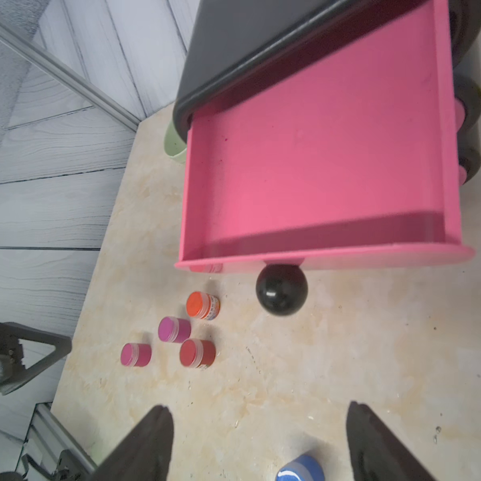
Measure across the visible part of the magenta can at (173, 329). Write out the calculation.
Physical span: about 4.5 cm
Edges: (158, 328), (190, 331)
Apparent span = sqrt((190 - 158)^2 + (331 - 328)^2) = 32 px
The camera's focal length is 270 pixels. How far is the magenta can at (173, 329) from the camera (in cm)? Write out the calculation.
Depth = focal length * physical span / apparent span = 270 * 4.5 / 32 = 38.0 cm
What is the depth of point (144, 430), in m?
0.078
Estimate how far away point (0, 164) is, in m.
0.564
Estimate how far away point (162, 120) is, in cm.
63.7
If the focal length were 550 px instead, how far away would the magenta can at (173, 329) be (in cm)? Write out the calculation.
Depth = focal length * physical span / apparent span = 550 * 4.5 / 32 = 77.3 cm
